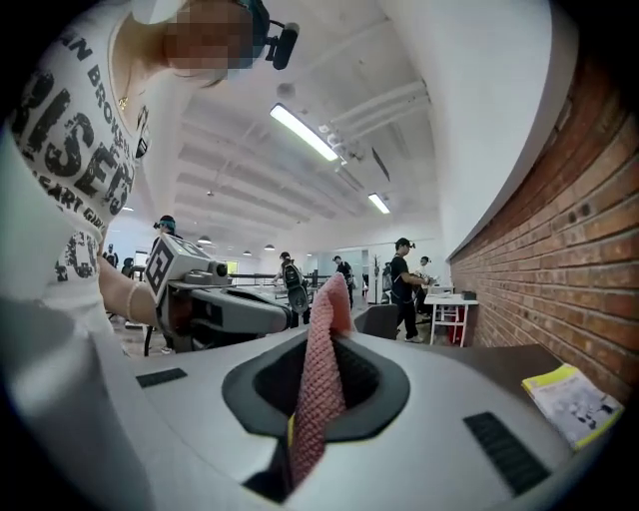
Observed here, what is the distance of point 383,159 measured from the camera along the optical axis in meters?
2.602

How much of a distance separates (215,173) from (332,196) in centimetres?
334.5

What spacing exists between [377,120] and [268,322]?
2.193 m

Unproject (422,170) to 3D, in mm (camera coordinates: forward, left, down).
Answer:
(2696, -2217, -1816)

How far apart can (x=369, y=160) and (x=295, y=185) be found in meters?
2.412

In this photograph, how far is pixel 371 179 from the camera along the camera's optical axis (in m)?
2.740

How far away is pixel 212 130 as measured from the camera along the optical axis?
1.828 metres

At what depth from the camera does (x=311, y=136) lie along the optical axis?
1.734 meters

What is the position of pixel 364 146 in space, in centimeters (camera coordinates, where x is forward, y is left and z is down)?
(215.7, -71.3, -178.4)

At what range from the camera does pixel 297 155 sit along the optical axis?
281.0 cm

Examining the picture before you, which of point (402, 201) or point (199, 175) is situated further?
point (402, 201)

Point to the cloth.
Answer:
(315,399)

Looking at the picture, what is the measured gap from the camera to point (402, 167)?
2.742 meters

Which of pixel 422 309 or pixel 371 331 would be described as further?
pixel 422 309

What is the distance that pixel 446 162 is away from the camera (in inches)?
55.94

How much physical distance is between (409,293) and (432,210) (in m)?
3.593

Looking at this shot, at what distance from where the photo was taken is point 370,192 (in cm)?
325.5

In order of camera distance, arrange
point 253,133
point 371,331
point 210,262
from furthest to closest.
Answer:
point 253,133, point 371,331, point 210,262
